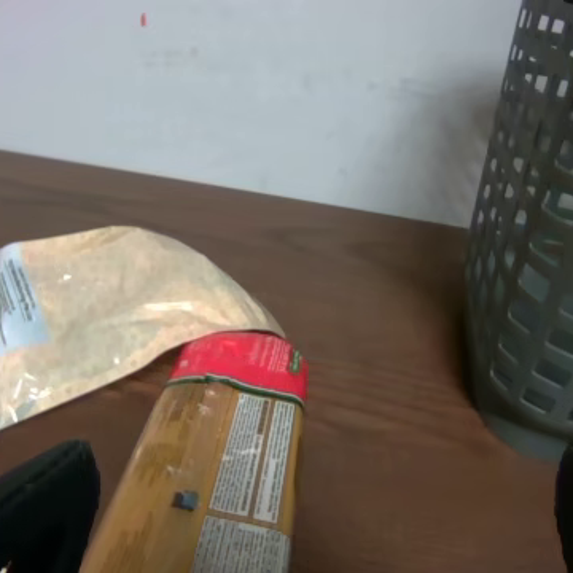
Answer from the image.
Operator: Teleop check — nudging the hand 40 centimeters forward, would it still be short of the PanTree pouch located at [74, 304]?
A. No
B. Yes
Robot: A.
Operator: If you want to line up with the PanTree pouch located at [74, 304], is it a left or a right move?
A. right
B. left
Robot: B.
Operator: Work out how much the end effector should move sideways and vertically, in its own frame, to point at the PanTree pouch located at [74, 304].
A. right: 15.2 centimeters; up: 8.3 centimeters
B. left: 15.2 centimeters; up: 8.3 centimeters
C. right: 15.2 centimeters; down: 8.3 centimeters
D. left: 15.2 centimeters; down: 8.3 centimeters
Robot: D.
